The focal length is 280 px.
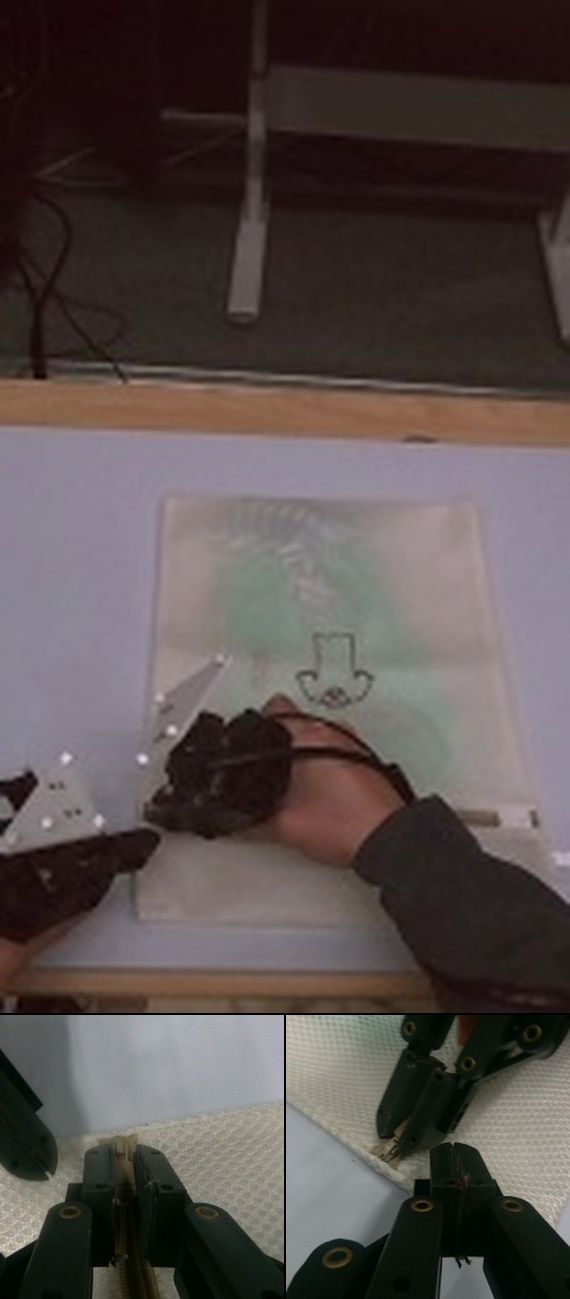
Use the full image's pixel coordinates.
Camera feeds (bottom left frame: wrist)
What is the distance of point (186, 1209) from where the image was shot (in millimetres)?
68

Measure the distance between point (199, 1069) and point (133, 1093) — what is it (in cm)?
3.2

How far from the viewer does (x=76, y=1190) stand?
0.261ft

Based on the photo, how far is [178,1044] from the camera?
0.134 metres

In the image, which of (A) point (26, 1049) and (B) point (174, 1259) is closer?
(B) point (174, 1259)

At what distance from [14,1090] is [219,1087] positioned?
0.295 feet

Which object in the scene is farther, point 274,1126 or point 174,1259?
point 274,1126

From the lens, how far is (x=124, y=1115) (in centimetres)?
12.4

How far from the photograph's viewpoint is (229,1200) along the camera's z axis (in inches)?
4.57

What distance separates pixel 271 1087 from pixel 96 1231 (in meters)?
0.105

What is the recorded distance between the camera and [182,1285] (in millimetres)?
69

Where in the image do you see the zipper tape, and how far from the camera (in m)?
(137, 1272), 0.086 m

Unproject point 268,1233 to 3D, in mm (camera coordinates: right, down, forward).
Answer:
(46, 29, 114)

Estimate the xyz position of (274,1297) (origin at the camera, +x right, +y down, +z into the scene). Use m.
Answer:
(0.020, 0.022, 0.048)

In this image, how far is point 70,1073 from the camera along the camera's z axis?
0.416ft

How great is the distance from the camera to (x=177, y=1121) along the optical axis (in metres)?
0.124

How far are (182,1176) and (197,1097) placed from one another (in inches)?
1.45

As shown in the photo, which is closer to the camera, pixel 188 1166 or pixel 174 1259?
pixel 174 1259
